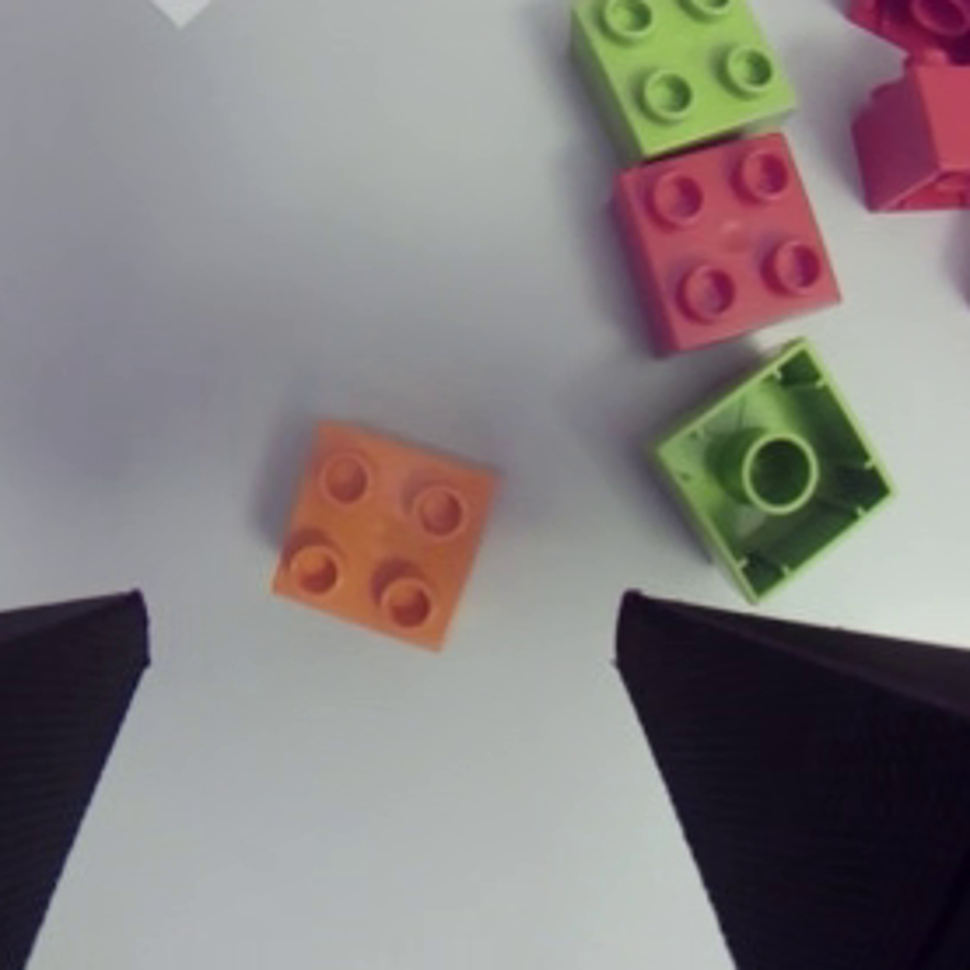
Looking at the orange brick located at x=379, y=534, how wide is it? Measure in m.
About 0.031 m.
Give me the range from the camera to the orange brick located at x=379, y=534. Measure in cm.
About 12.9 cm.
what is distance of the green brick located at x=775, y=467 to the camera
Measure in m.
About 0.122 m.
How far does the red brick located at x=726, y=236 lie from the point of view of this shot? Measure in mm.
About 121 mm.
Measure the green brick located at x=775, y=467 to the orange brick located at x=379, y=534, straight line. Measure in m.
About 0.067 m.
